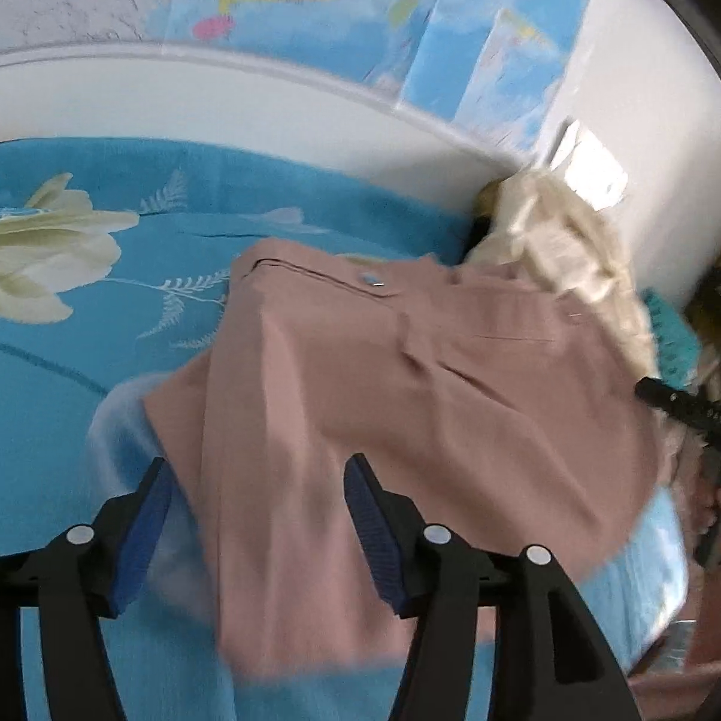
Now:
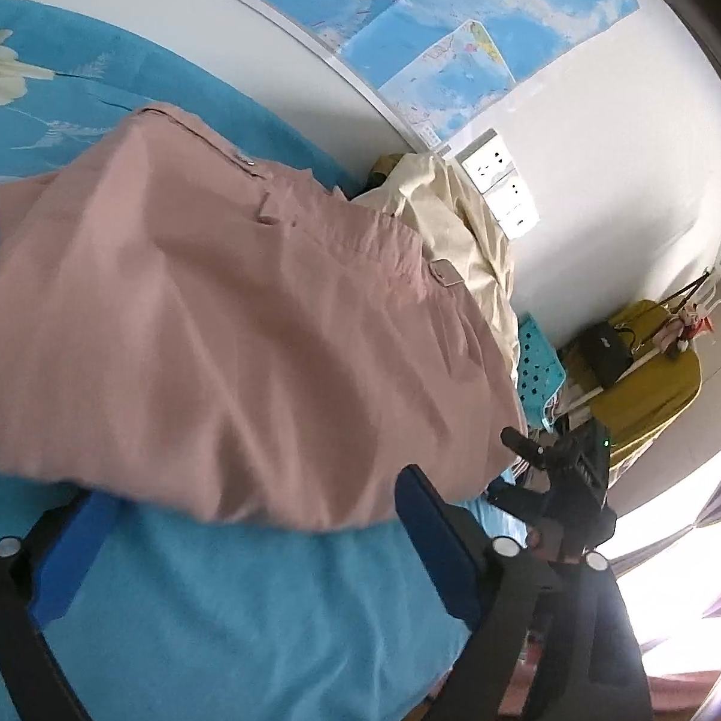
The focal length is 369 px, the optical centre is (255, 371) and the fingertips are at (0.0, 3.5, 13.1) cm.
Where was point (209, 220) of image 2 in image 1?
[362, 384]
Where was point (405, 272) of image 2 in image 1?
[543, 336]
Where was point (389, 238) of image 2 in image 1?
[522, 311]
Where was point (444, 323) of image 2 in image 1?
[584, 371]
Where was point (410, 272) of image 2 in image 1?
[547, 333]
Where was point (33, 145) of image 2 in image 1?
[158, 326]
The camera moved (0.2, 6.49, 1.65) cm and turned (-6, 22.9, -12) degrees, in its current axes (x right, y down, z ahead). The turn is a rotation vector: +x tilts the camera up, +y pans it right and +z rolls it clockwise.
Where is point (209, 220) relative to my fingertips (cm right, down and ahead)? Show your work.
Same point in image 1: (362, 384)
Lens distortion: too large to triangulate
Depth by eye ≈ 16.7 cm
Right of the camera ≈ -2.2 cm
Down from the camera ≈ -7.3 cm
From the fingertips = (right, down, depth) − fingertips = (-2.2, -7.3, 16.7) − (0.0, 3.5, 13.1) = (-2.2, -10.8, 3.6) cm
If I closed now, would that point be between the fingertips? no
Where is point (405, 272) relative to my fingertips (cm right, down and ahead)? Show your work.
Same point in image 1: (543, 336)
Lens distortion: too large to triangulate
Depth by eye ≈ 29.6 cm
Right of the camera ≈ 13.2 cm
Down from the camera ≈ -8.7 cm
From the fingertips = (right, down, depth) − fingertips = (13.2, -8.7, 29.6) − (0.0, 3.5, 13.1) = (13.2, -12.2, 16.5) cm
If I closed now, would that point be between the fingertips? no
